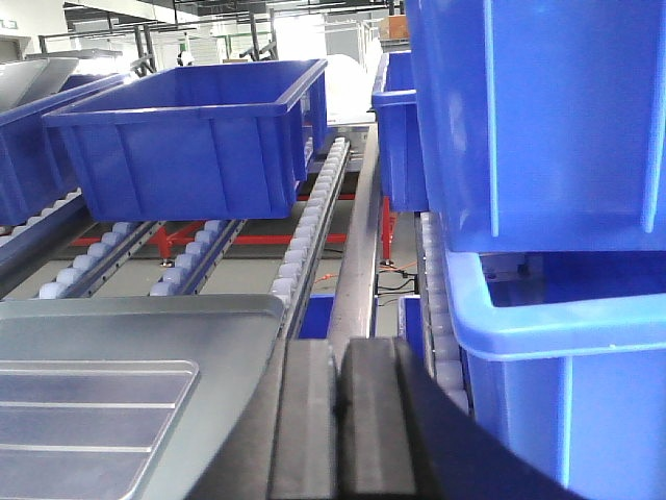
| extra camera distance the point at (378, 181) compared to the point at (655, 434) | 545mm. |
| closer to camera (the point at (478, 260) vs the point at (257, 146)) | The point at (478, 260). |
| the point at (368, 234) / the point at (655, 434) distance | 404mm. |
| distance from camera to the point at (197, 173) | 724mm. |
